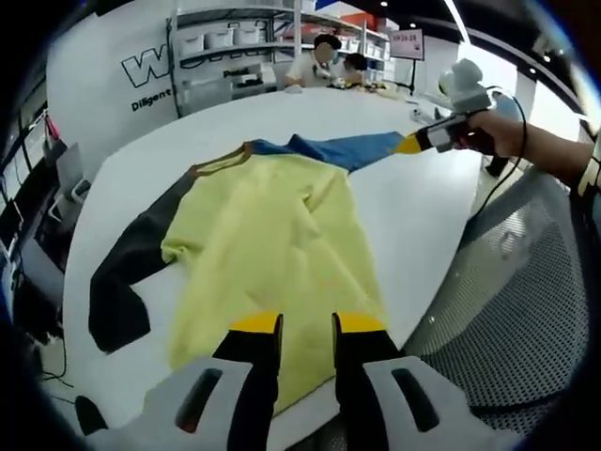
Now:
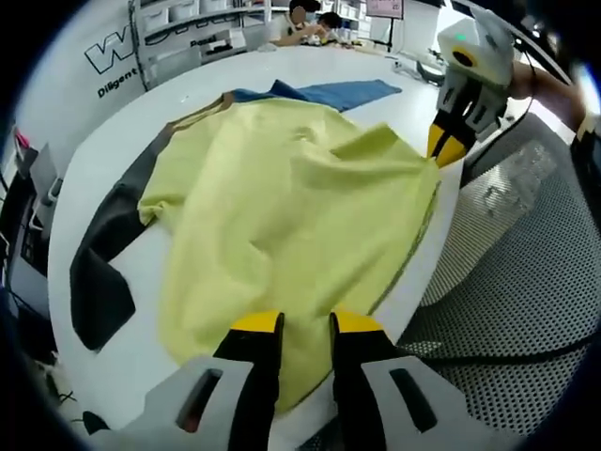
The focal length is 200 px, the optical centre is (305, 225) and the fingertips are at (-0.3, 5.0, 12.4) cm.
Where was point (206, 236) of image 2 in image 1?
[216, 286]
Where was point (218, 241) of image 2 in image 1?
[225, 293]
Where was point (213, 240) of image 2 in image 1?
[221, 291]
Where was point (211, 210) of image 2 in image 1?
[222, 265]
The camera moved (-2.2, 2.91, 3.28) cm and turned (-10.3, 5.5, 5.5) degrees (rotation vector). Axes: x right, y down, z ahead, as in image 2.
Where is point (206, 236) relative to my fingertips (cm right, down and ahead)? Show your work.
Same point in image 1: (216, 286)
Lens distortion: too large to triangulate
Depth: about 14.1 cm
Right of the camera: about -7.7 cm
Down from the camera: about 0.9 cm
From the fingertips = (right, down, depth) - fingertips = (-7.7, 0.9, 14.1) - (-0.3, 5.0, 12.4) = (-7.4, -4.1, 1.7) cm
Is that point where the fingertips would close? no
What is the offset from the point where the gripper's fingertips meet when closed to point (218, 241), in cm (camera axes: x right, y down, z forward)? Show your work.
Same point in image 1: (225, 293)
Lens distortion: too large to triangulate
Depth: about 14.0 cm
Right of the camera: about -6.5 cm
Down from the camera: about 1.3 cm
From the fingertips = (right, down, depth) - fingertips = (-6.5, 1.3, 14.0) - (-0.3, 5.0, 12.4) = (-6.2, -3.7, 1.6) cm
Is that point where the fingertips would close? no
